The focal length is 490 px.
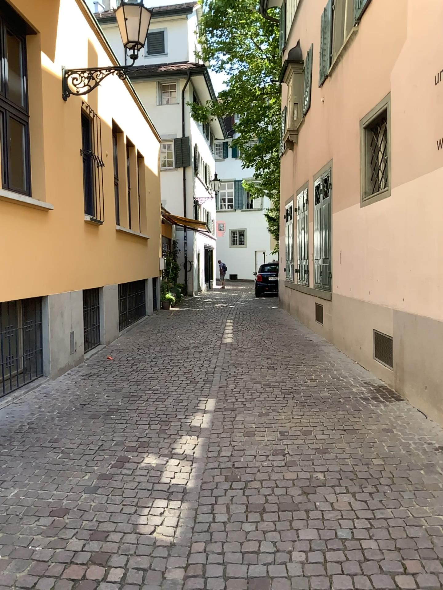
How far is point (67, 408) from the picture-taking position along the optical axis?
4.74 metres

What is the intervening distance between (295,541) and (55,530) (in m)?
1.30

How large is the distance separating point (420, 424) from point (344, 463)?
1124mm

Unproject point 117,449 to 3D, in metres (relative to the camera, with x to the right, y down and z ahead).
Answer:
(-0.81, 1.22, 3.83)

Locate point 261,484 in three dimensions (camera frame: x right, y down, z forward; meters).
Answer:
(0.25, 1.26, 3.25)

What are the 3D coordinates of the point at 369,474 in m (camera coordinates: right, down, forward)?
(0.98, 1.22, 3.30)

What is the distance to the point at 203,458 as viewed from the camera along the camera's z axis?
3688 mm

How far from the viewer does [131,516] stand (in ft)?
9.36

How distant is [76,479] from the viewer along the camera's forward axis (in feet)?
10.8

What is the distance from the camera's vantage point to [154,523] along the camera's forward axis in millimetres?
2785

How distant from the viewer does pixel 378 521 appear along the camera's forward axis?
8.98 feet

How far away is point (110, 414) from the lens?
15.1 ft

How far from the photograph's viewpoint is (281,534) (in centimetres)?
265

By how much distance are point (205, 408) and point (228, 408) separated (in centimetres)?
23

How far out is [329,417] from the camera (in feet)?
14.6
